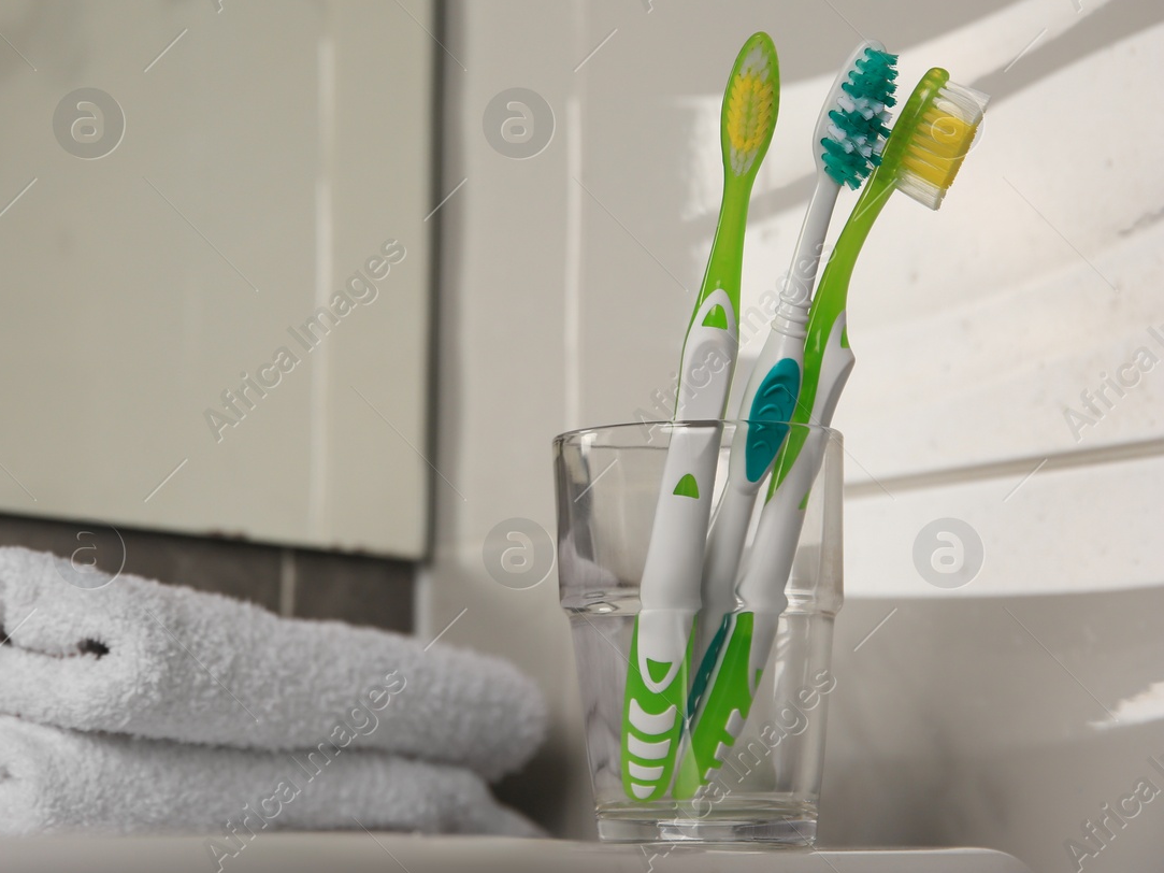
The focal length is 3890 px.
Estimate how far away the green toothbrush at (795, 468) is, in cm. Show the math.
Edge pixels: (950, 81), (677, 786)
Actual span across the line of sight ≈ 17.7 cm
Span in the image = √((950 - 677)² + (786 - 81)²) = 756 px
Distance from the camera = focal length × actual span / span in the image = 3890 × 17.7 / 756 = 91.1 cm
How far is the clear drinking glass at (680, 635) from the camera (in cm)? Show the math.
Edge pixels: (696, 422), (696, 840)
Actual span across the line of sight ≈ 9.9 cm
Span in the image = 840 - 422 = 418 px
Distance from the camera = focal length × actual span / span in the image = 3890 × 9.9 / 418 = 92.1 cm
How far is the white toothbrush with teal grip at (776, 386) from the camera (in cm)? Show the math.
Edge pixels: (887, 52), (694, 642)
Actual span across the line of sight ≈ 14.5 cm
Span in the image = √((887 - 694)² + (642 - 52)²) = 621 px
Distance from the camera = focal length × actual span / span in the image = 3890 × 14.5 / 621 = 90.8 cm
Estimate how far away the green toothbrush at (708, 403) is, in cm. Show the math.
Edge pixels: (756, 36), (640, 799)
Actual span across the line of sight ≈ 18.0 cm
Span in the image = √((756 - 640)² + (799 - 36)²) = 772 px
Distance from the camera = focal length × actual span / span in the image = 3890 × 18.0 / 772 = 90.7 cm
